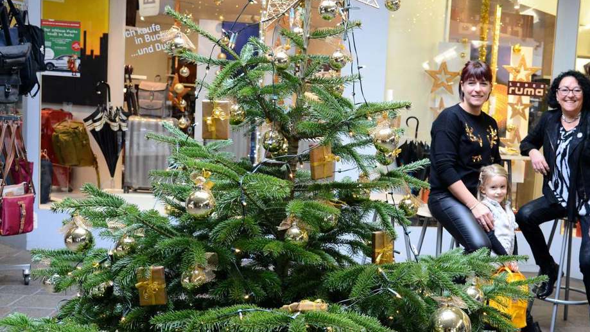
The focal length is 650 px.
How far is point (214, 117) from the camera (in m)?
2.31
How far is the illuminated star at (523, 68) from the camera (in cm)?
633.6
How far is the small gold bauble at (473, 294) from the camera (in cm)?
227.5
